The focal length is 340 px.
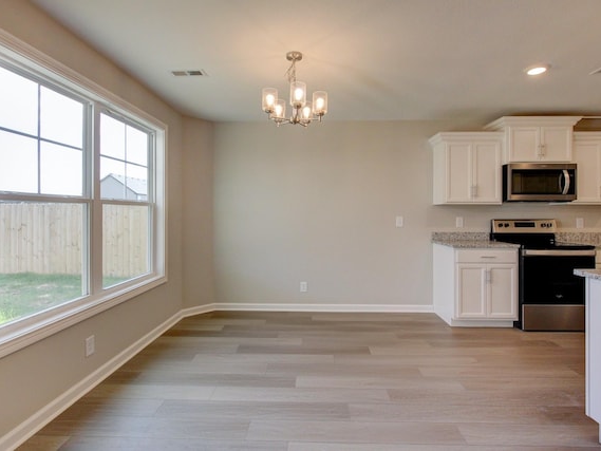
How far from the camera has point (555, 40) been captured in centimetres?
229

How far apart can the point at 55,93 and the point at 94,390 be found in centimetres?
203

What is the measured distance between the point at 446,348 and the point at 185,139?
3590 millimetres

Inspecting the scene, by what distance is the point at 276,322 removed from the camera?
3867 millimetres

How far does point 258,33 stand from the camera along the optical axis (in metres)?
2.23

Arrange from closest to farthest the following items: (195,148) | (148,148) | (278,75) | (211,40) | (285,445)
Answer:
(285,445) < (211,40) < (278,75) < (148,148) < (195,148)

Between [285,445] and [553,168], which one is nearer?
[285,445]

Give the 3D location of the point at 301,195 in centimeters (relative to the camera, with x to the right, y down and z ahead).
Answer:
(1, -37, 430)

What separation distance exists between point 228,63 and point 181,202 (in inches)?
74.1

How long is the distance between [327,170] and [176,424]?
3.13m

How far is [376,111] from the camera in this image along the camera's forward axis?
3882 mm

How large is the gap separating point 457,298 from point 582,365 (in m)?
1.13

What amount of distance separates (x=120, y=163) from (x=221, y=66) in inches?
48.4

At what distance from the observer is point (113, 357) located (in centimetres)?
270

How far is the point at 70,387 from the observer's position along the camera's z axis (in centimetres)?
222

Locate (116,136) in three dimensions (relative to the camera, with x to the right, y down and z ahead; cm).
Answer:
(-158, -76, 294)

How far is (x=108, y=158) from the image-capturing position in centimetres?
281

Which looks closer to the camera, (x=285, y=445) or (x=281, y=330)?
(x=285, y=445)

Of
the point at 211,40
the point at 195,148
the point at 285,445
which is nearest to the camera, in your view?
the point at 285,445

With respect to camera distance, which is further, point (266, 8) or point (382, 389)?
point (382, 389)

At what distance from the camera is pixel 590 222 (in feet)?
13.6

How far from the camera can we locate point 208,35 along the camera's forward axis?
89.4 inches

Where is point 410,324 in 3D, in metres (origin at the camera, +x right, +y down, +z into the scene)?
(1.22, 1.10, 3.80)
